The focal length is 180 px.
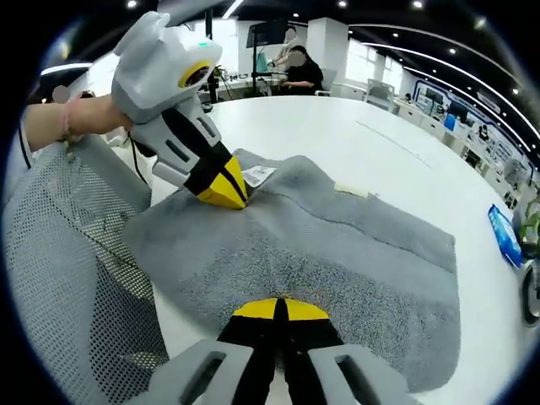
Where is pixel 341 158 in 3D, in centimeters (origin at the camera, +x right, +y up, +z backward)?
(11.1, 10.0, -28.5)

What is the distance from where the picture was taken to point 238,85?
63.73 inches

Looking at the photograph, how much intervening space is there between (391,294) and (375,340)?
0.132 ft

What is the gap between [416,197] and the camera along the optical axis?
0.734 feet

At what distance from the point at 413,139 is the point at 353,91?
9.278 feet

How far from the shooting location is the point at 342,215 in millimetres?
175

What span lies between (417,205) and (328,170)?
15.2 cm

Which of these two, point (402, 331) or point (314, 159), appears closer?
point (402, 331)

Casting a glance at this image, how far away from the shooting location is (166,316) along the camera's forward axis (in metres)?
0.105

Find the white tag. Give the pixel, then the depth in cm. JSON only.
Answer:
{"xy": [257, 175], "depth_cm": 20.0}

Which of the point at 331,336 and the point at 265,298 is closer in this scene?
the point at 331,336

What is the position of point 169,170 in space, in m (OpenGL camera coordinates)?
(-0.084, 0.035, -0.116)

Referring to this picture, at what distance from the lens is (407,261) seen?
13.6 cm

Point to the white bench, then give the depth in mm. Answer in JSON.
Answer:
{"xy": [406, 169], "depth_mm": 286}

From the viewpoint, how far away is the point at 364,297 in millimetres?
112

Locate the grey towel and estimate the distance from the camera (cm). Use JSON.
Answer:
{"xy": [337, 261], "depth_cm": 13.5}

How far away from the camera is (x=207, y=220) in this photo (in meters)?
0.164

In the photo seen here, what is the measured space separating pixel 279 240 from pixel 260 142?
0.235 metres

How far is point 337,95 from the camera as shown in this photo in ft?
9.115

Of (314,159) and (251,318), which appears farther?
(314,159)
